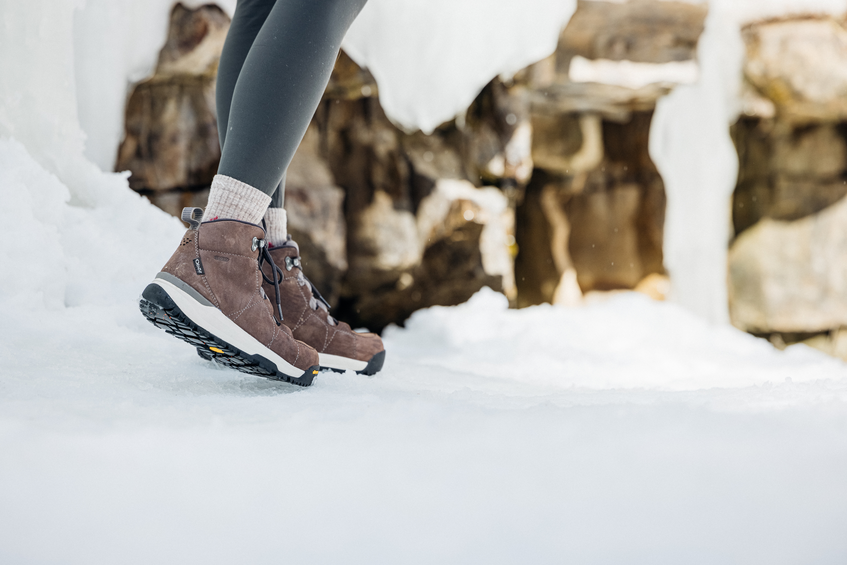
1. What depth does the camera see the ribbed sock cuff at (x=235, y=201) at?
1140 mm
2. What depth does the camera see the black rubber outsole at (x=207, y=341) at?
1106 mm
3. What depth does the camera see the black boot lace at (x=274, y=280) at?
1286 mm
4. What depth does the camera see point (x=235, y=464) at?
823 mm
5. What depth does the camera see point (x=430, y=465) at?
840 mm
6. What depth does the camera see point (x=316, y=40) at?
1155 mm
